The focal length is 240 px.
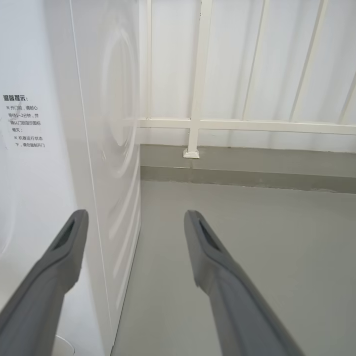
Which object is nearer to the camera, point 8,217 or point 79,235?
point 79,235

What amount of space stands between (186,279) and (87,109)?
554 millimetres

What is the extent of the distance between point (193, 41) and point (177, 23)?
0.101 m

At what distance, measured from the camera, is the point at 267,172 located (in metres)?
1.136

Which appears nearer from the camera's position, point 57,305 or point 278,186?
point 57,305

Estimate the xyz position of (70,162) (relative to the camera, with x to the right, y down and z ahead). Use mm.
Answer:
(-104, -15, 219)

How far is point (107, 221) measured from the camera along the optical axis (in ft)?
1.194

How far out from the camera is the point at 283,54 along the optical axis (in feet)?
3.916

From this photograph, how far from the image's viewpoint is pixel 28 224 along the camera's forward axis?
24.8cm

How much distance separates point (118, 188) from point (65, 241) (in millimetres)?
360

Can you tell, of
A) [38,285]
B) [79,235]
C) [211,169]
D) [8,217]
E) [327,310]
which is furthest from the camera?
[211,169]

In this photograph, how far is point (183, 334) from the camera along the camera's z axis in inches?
20.57

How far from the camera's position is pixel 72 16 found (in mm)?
206

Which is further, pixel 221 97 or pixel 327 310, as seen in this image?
pixel 221 97

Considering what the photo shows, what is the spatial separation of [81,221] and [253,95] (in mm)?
1239

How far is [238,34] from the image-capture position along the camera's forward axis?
3.803ft

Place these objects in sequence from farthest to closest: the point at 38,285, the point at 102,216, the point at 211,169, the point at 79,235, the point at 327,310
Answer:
the point at 211,169 → the point at 327,310 → the point at 102,216 → the point at 79,235 → the point at 38,285

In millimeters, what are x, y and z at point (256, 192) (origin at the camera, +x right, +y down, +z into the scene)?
(324, 65, 1125)

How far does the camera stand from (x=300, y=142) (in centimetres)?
137.8

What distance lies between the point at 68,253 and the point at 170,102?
4.085ft

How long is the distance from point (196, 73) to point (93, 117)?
897 mm

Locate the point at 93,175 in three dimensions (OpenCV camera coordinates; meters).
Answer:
(-0.104, -0.004, 0.281)

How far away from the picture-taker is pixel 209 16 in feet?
3.221
